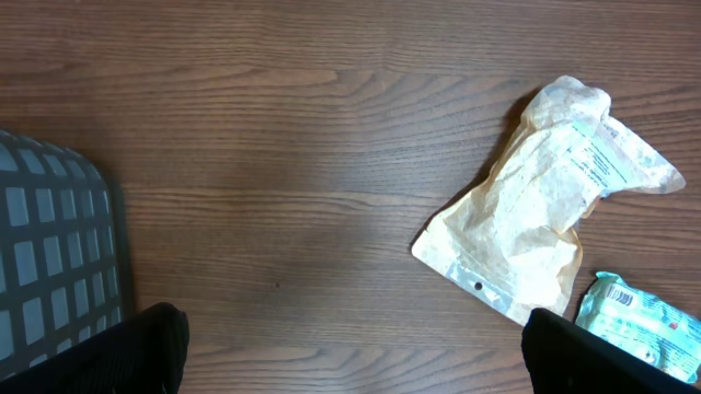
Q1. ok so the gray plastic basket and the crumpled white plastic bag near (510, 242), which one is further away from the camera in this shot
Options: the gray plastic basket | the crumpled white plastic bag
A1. the crumpled white plastic bag

